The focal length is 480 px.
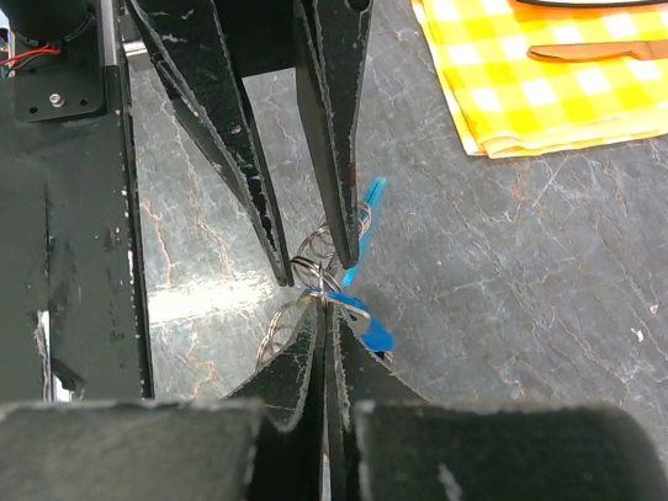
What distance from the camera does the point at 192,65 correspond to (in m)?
0.12

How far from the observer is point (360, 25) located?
0.398 ft

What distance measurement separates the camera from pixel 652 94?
414 millimetres

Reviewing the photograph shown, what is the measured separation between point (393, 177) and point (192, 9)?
287 mm

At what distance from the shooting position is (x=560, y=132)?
1.303ft

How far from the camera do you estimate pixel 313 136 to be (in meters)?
0.16

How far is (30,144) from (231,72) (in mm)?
342

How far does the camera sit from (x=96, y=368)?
0.33m

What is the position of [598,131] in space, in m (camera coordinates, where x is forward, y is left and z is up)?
(0.399, -0.221, 0.100)

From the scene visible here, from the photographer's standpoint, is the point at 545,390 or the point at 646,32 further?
the point at 646,32

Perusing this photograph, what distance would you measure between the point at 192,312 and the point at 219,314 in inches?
0.78

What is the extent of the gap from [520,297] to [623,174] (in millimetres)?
144

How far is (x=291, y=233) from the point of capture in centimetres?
36.7

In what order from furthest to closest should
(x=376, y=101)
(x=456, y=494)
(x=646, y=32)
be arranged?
1. (x=646, y=32)
2. (x=376, y=101)
3. (x=456, y=494)

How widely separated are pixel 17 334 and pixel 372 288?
0.25m

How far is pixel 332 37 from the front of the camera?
121 millimetres

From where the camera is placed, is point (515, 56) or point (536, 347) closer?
point (536, 347)

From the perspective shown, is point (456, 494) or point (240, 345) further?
point (240, 345)

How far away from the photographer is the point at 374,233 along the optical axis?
1.215ft

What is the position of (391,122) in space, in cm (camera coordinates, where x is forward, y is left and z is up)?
(40.3, -4.8, 10.7)

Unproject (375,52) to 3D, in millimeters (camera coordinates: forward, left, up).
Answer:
(425, -37, 176)

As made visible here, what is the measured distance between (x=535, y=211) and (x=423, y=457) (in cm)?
38.4

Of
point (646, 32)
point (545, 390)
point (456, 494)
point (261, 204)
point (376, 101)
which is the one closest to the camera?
point (456, 494)
